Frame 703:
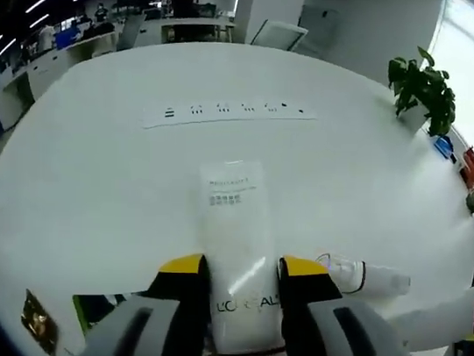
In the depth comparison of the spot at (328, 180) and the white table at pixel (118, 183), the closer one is the white table at pixel (118, 183).
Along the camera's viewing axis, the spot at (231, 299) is 3.5 inches out.
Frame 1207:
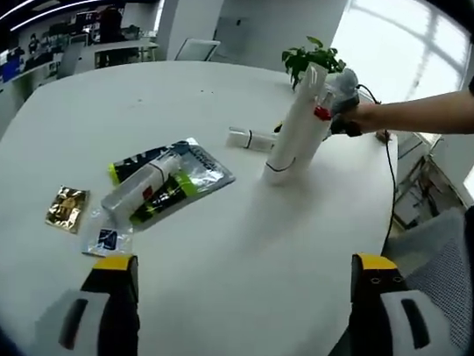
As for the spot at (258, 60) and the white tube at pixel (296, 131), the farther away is the spot at (258, 60).
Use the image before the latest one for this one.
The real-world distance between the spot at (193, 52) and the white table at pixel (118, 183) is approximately 21.3 inches.
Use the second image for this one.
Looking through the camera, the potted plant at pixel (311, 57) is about 28.5 inches away.
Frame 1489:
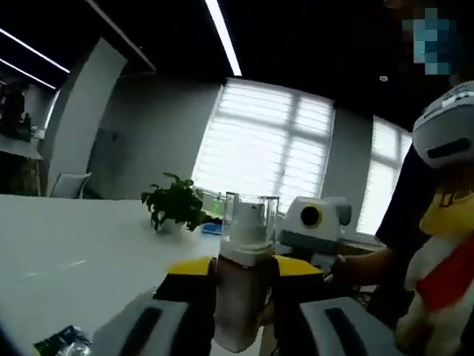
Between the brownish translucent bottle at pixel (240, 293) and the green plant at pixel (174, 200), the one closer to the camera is the brownish translucent bottle.
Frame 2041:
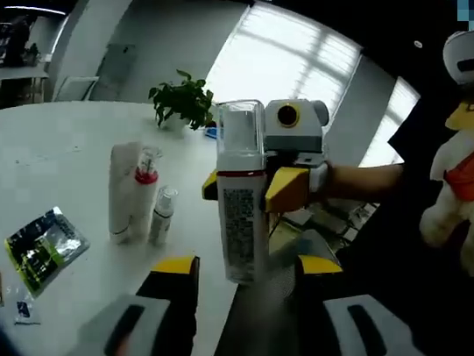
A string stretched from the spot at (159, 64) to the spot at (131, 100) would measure 29.5 inches.
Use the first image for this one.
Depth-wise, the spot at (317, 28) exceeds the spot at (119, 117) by 72.7 inches.
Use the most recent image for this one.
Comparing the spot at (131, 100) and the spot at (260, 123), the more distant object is the spot at (131, 100).
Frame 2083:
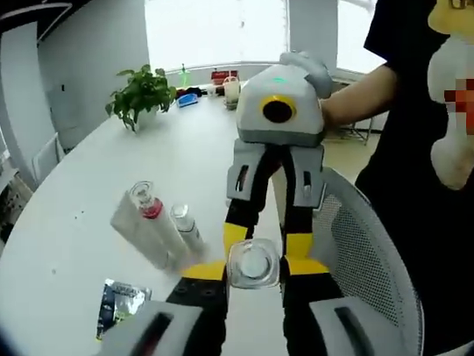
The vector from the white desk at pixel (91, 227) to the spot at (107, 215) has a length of 2.6 inches.
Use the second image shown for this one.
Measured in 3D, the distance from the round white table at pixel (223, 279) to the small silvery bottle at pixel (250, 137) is 9.7 inches.
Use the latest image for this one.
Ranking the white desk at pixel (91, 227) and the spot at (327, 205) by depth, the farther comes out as the white desk at pixel (91, 227).
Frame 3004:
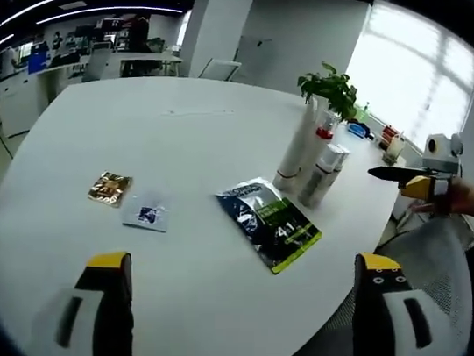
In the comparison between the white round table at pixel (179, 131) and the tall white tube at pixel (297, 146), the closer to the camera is the tall white tube.
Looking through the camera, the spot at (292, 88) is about 102.4 inches away.
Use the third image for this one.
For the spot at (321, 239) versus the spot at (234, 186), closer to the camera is the spot at (321, 239).
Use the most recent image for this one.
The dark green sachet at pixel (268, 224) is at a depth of 10.7 inches.
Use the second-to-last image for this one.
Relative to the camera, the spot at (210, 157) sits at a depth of 24.1 inches.
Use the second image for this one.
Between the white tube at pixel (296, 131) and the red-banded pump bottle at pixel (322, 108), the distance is 2.4 inches.
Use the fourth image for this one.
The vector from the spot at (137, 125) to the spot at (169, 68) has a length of 80.9 inches.
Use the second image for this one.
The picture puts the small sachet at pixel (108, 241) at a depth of 6.2 inches.
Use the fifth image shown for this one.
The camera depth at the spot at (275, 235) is 14.6 inches.
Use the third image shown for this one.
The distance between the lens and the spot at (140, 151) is 108.3 inches.
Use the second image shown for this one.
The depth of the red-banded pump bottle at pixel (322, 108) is 9.1 inches.
